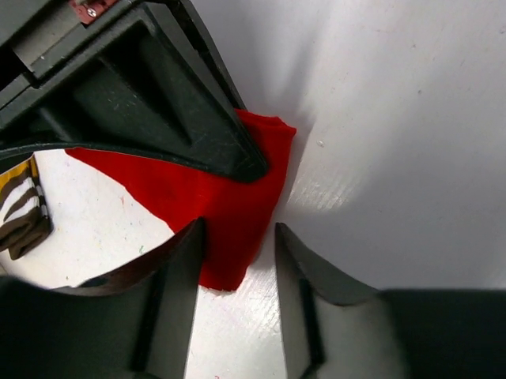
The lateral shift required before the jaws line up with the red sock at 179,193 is 3.7 cm left.
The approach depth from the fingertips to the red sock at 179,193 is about 3.4 cm.
